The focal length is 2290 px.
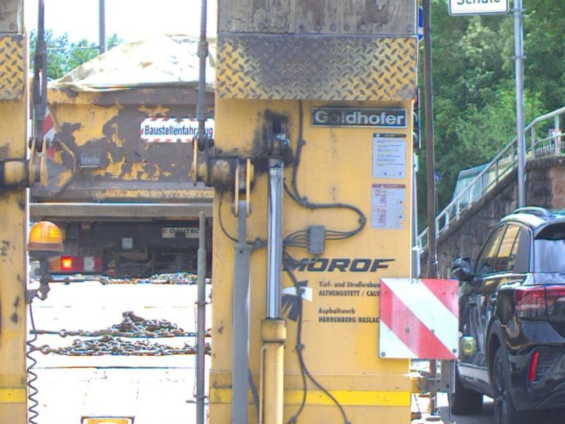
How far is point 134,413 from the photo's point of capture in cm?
884

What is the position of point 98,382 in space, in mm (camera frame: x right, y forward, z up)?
(-771, 9563, -710)

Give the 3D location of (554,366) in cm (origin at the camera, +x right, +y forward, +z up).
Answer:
(172, 1453, -97)

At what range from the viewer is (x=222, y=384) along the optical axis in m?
9.52

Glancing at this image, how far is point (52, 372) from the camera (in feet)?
32.9

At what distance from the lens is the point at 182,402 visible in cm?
901

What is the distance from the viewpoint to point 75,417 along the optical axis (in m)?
8.76

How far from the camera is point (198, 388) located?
9.35 m

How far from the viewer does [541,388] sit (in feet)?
46.8

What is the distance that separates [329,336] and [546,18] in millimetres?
18765

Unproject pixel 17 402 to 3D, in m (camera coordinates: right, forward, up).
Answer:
(-0.96, 8.25, -0.69)

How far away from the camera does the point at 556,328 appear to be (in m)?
14.4

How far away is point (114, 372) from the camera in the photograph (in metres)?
10.00
